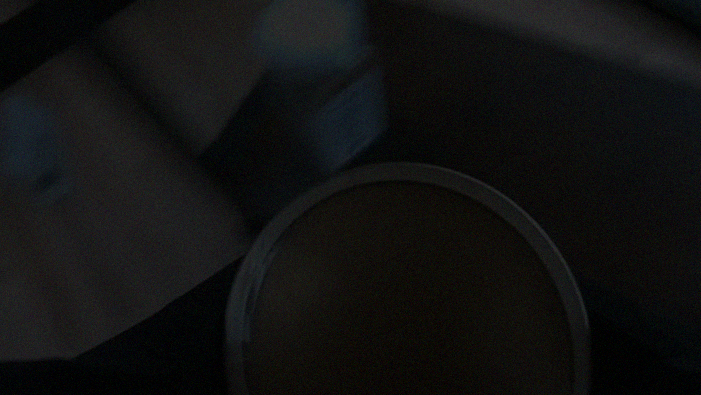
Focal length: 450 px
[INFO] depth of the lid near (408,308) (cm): 7.6
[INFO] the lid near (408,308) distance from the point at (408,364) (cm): 0.9
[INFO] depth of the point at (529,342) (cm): 7.3
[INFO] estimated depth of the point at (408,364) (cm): 7.5
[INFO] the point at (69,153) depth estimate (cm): 46.8
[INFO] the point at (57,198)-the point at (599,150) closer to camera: point at (599,150)
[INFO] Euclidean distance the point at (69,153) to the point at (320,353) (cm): 49.6
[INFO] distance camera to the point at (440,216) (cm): 7.9
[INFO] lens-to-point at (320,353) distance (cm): 7.5
